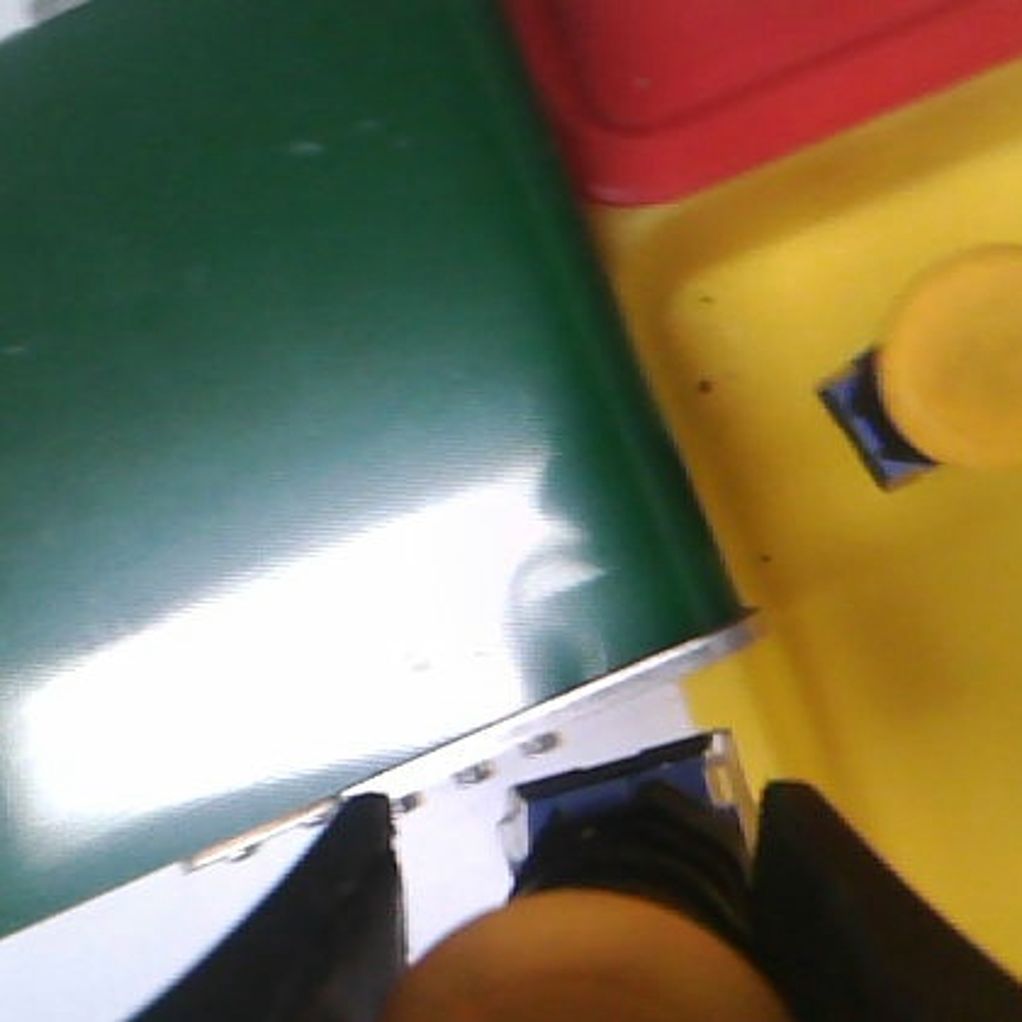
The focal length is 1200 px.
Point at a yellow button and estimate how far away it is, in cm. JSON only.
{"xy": [1001, 339], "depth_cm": 20.0}
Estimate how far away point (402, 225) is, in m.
0.213
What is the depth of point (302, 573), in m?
0.217
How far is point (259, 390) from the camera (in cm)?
21.6
